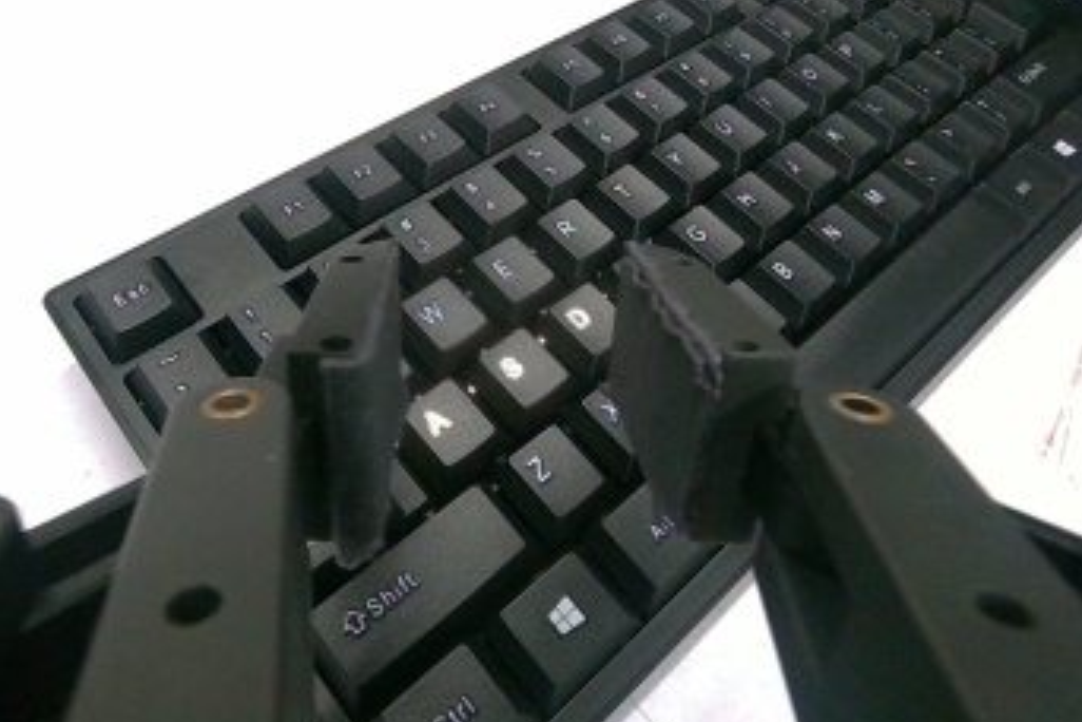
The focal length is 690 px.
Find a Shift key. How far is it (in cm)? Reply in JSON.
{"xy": [390, 622], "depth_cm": 10.9}
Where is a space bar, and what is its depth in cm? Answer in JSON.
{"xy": [855, 353], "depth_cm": 14.5}
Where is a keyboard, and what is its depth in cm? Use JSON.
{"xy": [855, 137], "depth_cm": 17.5}
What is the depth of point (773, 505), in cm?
7.6
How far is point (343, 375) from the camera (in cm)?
7.6
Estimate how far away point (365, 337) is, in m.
0.08
